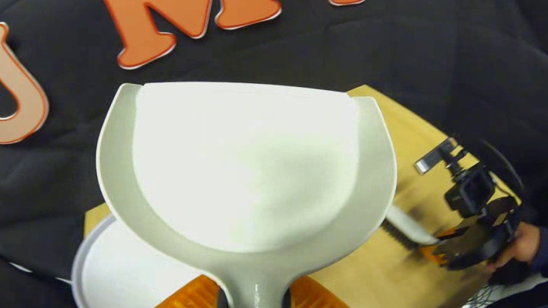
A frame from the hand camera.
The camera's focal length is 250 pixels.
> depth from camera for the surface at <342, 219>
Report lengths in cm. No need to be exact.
About 15 centimetres.
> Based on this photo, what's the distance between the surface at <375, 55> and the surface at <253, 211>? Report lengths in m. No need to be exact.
About 0.70 metres.
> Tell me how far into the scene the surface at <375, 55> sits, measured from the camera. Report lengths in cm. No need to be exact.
About 65 centimetres.
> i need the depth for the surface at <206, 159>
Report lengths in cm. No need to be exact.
About 16 centimetres.
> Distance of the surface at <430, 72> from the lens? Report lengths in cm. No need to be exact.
About 80 centimetres.
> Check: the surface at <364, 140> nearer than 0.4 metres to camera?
Yes.
